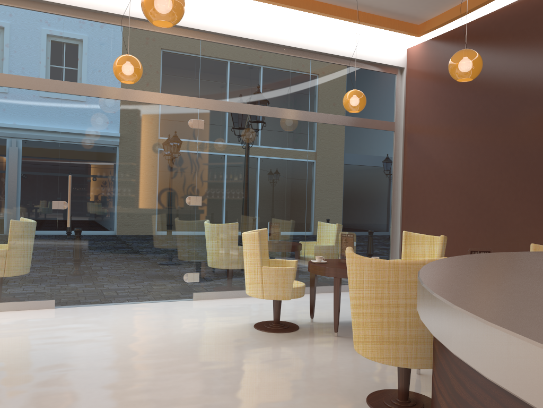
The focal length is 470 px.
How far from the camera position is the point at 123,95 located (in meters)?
5.74

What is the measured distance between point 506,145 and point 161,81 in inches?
170

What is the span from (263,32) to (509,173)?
3.64m

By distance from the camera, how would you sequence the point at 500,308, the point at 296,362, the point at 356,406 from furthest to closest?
the point at 296,362, the point at 356,406, the point at 500,308

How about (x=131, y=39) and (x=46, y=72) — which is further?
(x=131, y=39)

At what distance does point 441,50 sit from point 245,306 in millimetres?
4524

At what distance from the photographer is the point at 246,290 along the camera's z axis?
4.88 m

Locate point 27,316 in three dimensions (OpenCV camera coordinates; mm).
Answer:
(-2622, 1210, 5049)

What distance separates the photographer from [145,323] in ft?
16.1

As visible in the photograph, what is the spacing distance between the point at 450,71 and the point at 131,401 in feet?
12.6

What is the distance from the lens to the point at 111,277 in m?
5.72

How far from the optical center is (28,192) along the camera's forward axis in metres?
5.34

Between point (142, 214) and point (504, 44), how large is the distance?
4911mm

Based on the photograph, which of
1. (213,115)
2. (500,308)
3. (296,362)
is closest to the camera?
(500,308)

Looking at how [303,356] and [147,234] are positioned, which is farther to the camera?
[147,234]

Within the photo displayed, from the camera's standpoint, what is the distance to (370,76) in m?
7.25

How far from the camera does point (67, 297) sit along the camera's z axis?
5.52 meters

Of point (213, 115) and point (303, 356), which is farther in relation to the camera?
point (213, 115)

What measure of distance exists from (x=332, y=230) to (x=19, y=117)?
4342 millimetres

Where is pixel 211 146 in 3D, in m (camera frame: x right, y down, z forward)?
(-0.79, -0.76, 6.22)

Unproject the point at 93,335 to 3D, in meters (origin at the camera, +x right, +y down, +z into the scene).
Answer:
(-1.69, 1.24, 4.44)

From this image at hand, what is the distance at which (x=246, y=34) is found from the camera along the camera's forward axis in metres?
6.31

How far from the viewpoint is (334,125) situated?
6993mm
